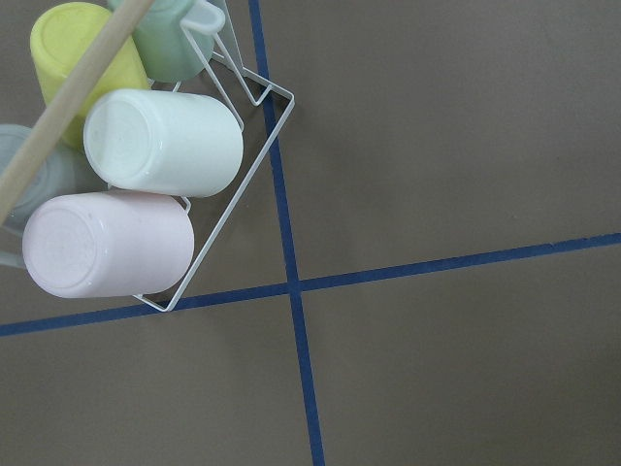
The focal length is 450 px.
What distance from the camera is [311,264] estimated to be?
1.321 ft

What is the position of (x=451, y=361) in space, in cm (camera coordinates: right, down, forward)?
(12.1, 10.8, 38.9)

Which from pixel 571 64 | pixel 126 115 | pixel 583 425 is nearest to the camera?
pixel 126 115

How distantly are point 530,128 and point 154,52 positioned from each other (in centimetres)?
33.2

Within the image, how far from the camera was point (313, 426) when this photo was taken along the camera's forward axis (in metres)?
0.382

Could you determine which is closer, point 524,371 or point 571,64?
point 524,371

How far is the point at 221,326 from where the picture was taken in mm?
395

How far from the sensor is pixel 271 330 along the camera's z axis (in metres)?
0.394

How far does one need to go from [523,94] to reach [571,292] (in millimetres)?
188

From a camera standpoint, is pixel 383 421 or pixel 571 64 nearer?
pixel 383 421

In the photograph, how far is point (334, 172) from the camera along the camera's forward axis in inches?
16.35

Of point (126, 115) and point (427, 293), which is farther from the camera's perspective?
point (427, 293)

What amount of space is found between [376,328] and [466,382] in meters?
0.088

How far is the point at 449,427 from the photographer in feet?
1.248

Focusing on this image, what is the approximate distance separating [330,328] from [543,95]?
296 mm

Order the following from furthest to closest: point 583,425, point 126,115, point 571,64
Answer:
point 571,64, point 583,425, point 126,115

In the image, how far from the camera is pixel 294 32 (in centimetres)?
43.7

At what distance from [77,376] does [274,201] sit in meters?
0.228

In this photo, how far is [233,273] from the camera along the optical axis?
0.402 meters

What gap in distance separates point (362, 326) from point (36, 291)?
0.953ft

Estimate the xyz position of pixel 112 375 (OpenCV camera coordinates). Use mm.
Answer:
(-171, 120, 389)

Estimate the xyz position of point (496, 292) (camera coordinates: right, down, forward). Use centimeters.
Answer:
(16.3, 5.0, 39.8)

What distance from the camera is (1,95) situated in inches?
16.92
